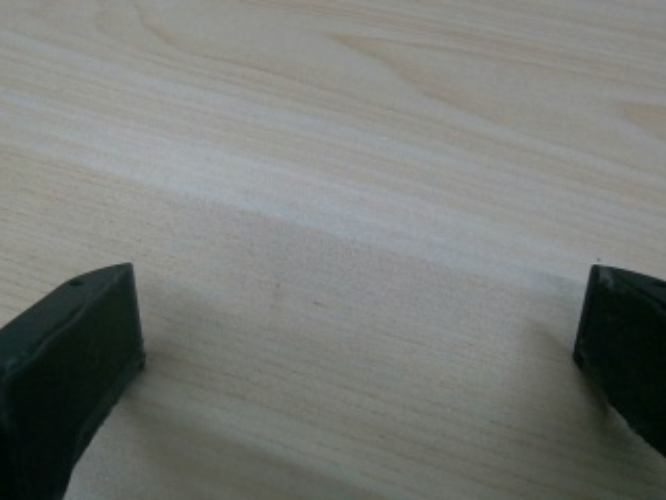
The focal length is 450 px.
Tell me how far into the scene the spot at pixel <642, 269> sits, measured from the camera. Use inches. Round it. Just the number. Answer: 4
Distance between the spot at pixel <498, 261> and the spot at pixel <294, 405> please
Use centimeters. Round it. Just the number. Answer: 6
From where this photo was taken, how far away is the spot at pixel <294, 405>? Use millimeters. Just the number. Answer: 93
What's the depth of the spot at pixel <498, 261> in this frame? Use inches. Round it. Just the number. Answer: 4
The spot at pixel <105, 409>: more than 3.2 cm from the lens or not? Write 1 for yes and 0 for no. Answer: 1
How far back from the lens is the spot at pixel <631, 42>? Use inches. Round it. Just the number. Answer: 6
